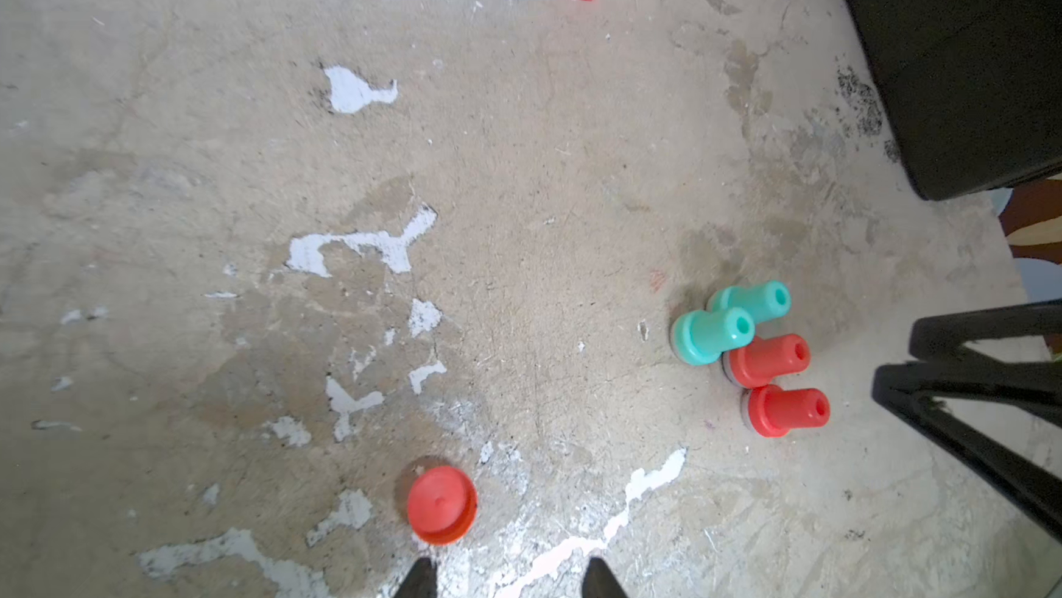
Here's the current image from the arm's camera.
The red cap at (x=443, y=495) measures 26 mm across.
